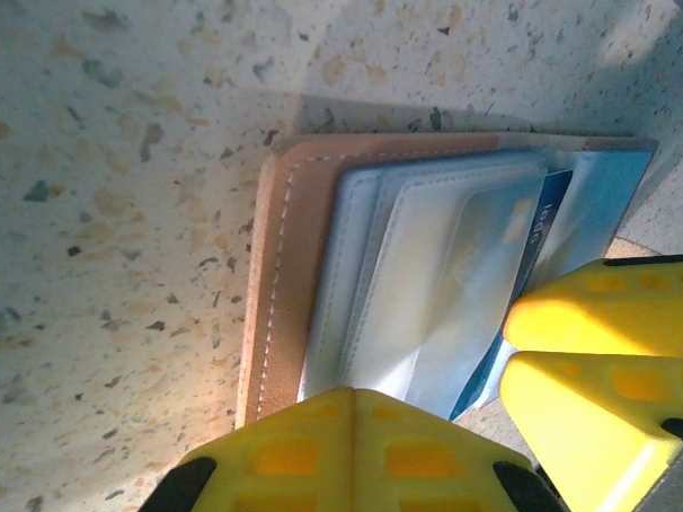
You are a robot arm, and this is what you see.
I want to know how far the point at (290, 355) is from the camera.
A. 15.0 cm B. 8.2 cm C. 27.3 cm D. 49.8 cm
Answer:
B. 8.2 cm
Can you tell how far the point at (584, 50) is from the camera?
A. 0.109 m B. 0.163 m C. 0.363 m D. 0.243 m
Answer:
A. 0.109 m
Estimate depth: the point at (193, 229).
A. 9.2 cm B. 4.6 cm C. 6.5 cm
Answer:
C. 6.5 cm
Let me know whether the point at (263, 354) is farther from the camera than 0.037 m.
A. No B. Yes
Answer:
B. Yes
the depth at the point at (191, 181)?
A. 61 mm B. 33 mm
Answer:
A. 61 mm
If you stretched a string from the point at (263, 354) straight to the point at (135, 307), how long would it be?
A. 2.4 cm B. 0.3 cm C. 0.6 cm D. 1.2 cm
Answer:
A. 2.4 cm
